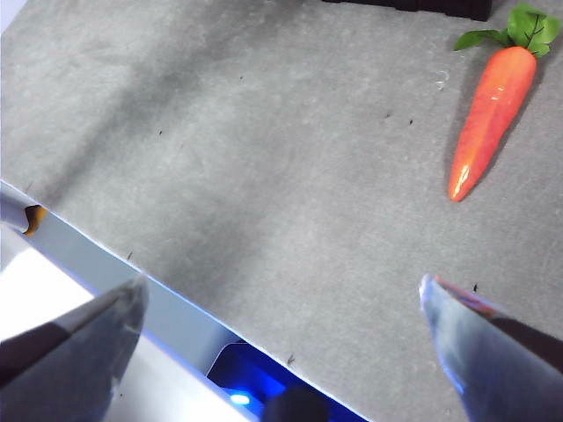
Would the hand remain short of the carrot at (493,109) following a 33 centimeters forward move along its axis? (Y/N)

N

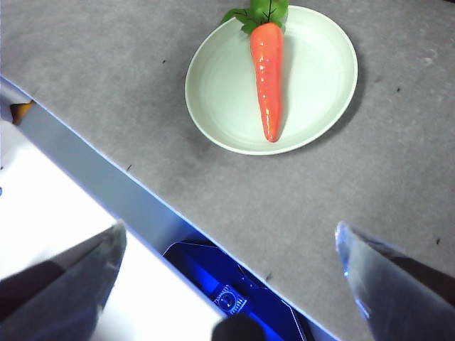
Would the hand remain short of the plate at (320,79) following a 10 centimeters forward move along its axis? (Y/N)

Y

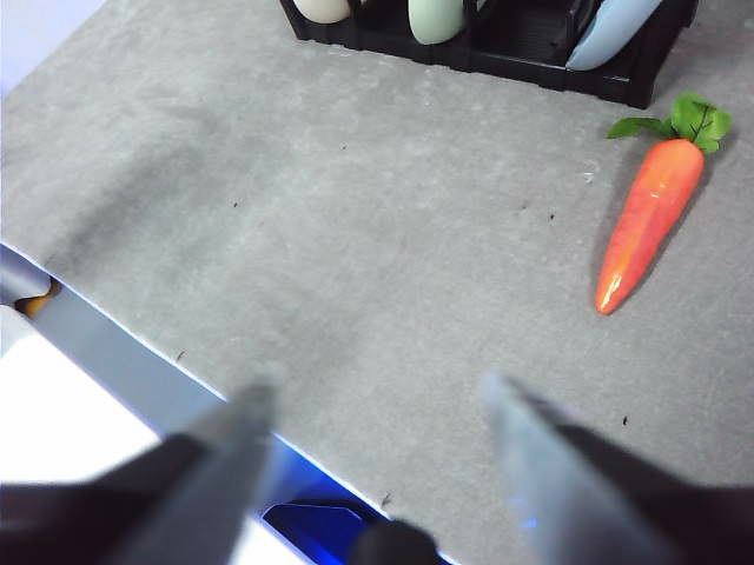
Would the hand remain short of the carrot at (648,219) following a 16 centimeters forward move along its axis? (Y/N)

Y

